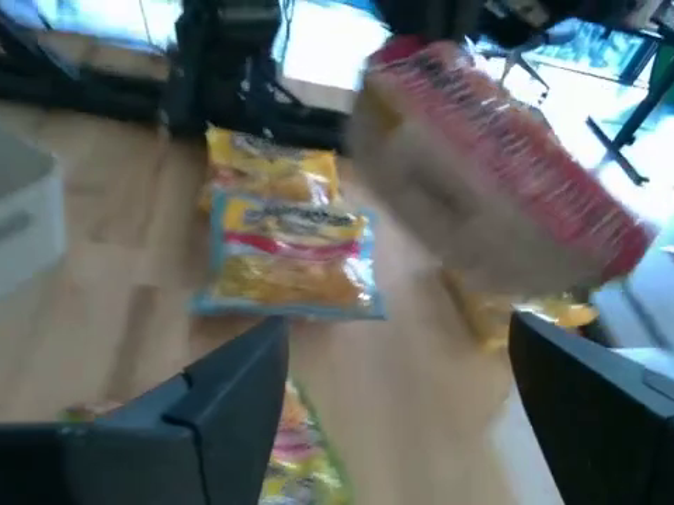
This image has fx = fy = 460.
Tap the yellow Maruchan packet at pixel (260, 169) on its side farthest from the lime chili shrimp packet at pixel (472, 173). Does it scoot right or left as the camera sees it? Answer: Right.
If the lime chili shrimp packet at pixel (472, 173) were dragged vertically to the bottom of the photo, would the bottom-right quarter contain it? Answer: Yes.
